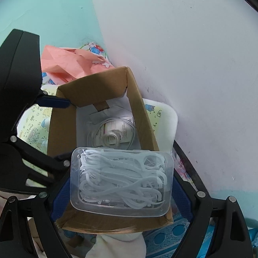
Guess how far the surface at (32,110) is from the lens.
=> 34 cm.
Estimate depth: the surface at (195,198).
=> 7 cm.
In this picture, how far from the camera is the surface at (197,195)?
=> 7 cm.
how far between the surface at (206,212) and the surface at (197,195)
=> 2 cm.
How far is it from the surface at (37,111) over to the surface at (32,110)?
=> 3 cm.
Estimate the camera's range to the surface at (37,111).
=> 34 cm.
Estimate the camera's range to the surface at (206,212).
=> 5 cm.
